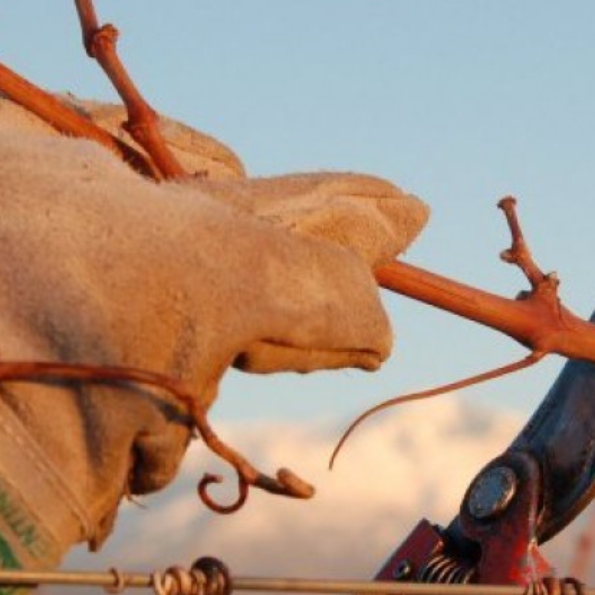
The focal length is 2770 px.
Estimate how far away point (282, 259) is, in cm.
59.5
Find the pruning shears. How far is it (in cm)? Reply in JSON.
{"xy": [487, 554], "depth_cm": 67.4}
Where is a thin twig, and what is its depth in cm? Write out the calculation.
Location: (434, 393)
Opposite edges: (328, 456), (539, 354)
Span in pixels = sqrt((539 - 328)**2 + (456 - 354)**2) = 234 px
True span ~ 6.0 cm
Distance from the camera = focal length * true span / span in pixels = 2770 * 6.0 / 234 = 71.0 cm
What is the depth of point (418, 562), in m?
0.686
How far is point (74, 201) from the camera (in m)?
0.585
